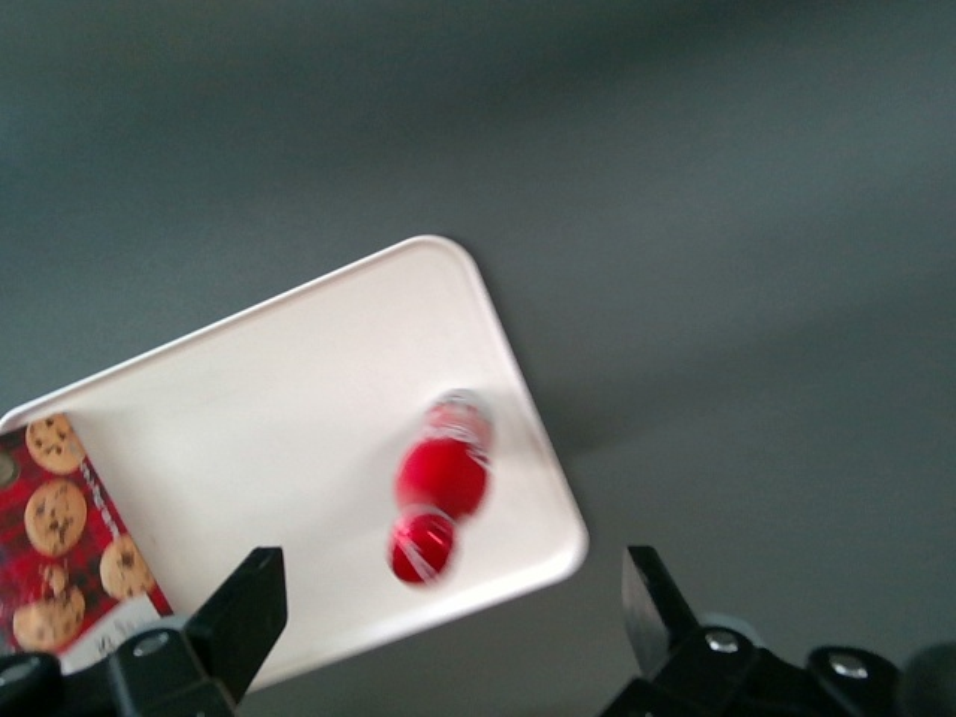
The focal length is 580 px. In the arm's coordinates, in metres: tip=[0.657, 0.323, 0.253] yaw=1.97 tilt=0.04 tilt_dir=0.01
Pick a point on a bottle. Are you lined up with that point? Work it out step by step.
Bottle: at (442, 478)
Spot straight below the gripper: (477, 376)
Offset right in the image ≈ -0.013 m
Offset up in the image ≈ -0.023 m
Image right, in the arm's axes = (cos(yaw), sin(yaw)) = (cos(1.97), sin(1.97)) = (-0.389, 0.921)
Image up, in the arm's axes = (-sin(yaw), cos(yaw)) = (-0.921, -0.389)
Move = offset right × image right + offset up × image up = -0.013 × (-0.389, 0.921) + (-0.023) × (-0.921, -0.389) = (0.026, -0.003) m
Target = tip + move = (0.657, 0.323) + (0.026, -0.003) = (0.683, 0.320) m
Distance to move = √(0.026² + (-0.003)²) = 0.026 m
Lined up (within 0.02 m)? 0.026 ≥ 0.02, so no
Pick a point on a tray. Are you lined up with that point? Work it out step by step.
Tray: at (271, 447)
Spot straight below the gripper: (477, 376)
Offset right in the image ≈ -0.151 m
Offset up in the image ≈ -0.050 m
Image right, in the arm's axes = (cos(yaw), sin(yaw)) = (cos(1.97), sin(1.97)) = (-0.389, 0.921)
Image up, in the arm's axes = (-sin(yaw), cos(yaw)) = (-0.921, -0.389)
Move = offset right × image right + offset up × image up = -0.151 × (-0.389, 0.921) + (-0.050) × (-0.921, -0.389) = (0.105, -0.120) m
Target = tip + move = (0.657, 0.323) + (0.105, -0.120) = (0.762, 0.203) m
Distance to move = √(0.105² + (-0.120)²) = 0.159 m
Lined up (within 0.02 m)? 0.159 ≥ 0.02, so no
